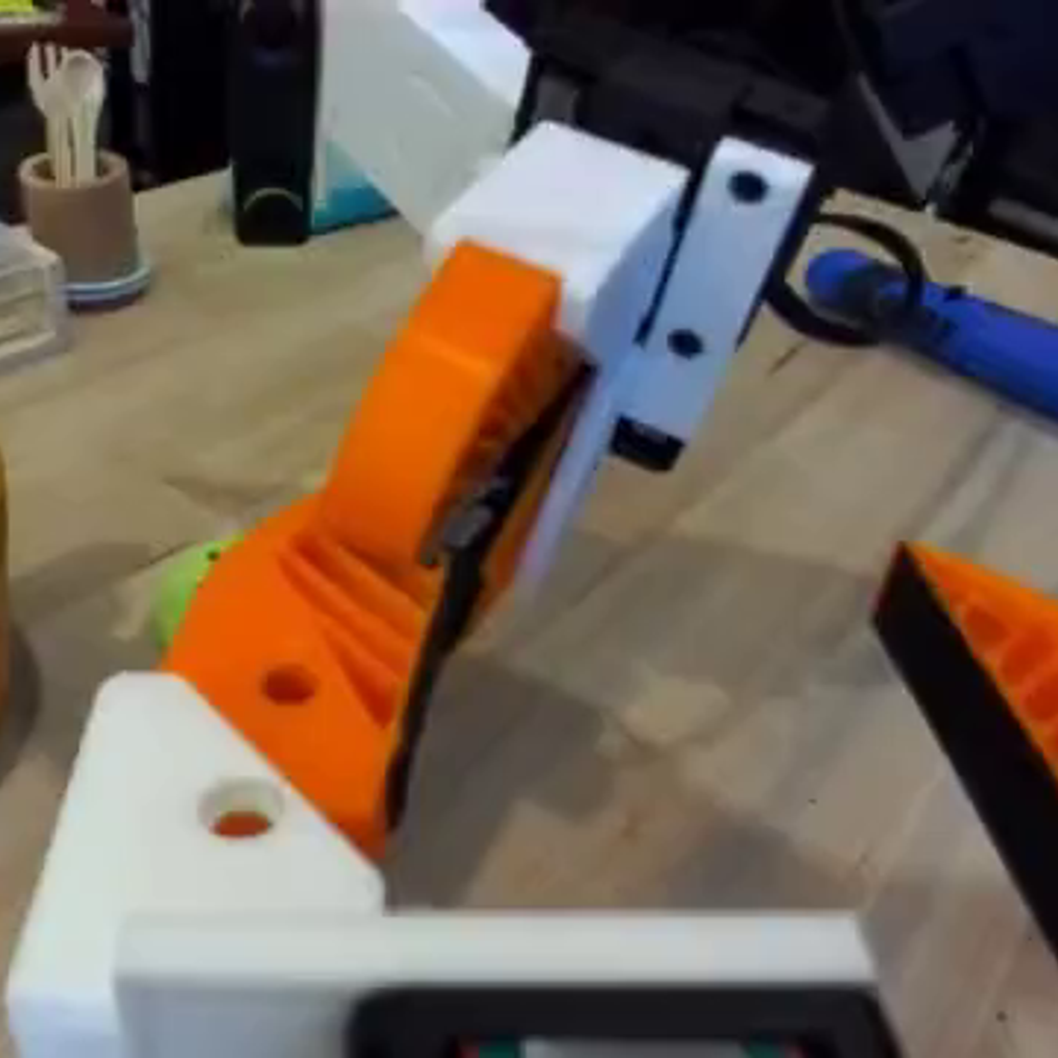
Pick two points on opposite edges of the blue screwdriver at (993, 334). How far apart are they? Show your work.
True size ≈ 4.2 cm
Opposite edges: (975, 378), (1005, 308)
Apparent size = √((1005 - 975)² + (378 - 308)²) = 76 px
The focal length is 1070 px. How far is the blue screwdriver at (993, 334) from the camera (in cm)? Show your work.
Distance from the camera = focal length × true size / apparent size = 1070 × 4.2 / 76 = 59.1 cm
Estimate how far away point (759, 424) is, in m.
0.575
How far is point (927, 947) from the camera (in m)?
0.329
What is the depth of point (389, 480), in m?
0.151
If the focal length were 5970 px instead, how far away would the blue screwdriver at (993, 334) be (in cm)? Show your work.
Distance from the camera = focal length × true size / apparent size = 5970 × 4.2 / 76 = 329.9 cm
